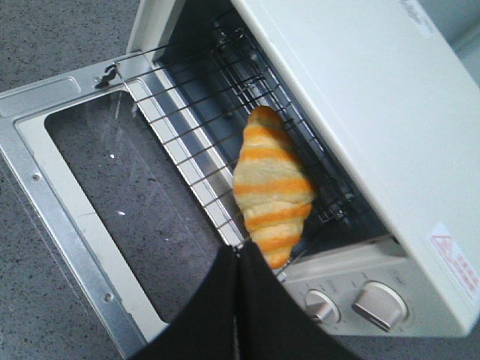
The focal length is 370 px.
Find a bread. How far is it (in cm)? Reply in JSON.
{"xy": [274, 191], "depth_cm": 31.2}
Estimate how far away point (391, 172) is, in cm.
25.6
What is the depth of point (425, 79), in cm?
33.2
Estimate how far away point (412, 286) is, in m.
0.250
